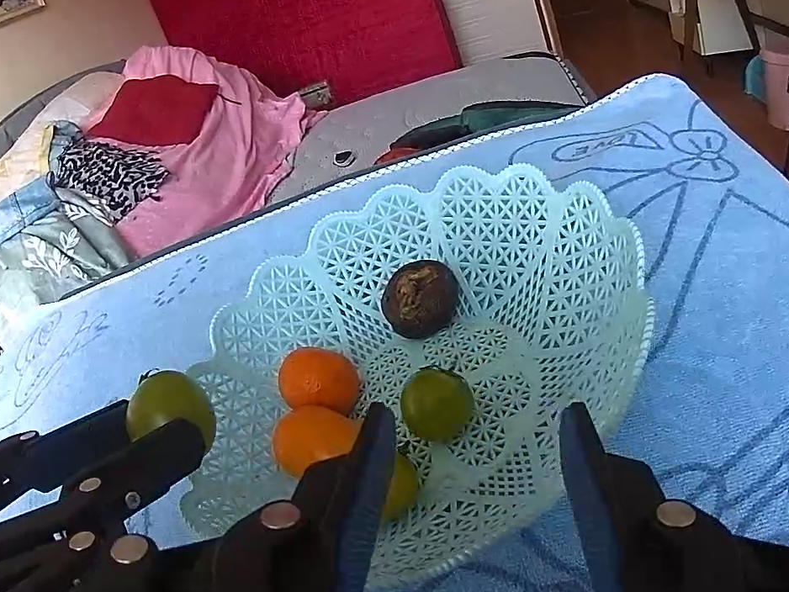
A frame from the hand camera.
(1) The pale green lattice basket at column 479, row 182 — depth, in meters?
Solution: 0.268 meters
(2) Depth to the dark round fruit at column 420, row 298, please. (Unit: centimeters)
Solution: 25.6 centimeters
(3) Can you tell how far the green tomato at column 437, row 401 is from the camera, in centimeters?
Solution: 20.7 centimeters
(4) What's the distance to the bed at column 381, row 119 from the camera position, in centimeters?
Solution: 183.3 centimeters
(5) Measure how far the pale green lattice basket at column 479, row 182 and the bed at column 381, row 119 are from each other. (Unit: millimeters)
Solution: 1701 millimeters
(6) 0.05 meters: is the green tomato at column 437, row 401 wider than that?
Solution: no
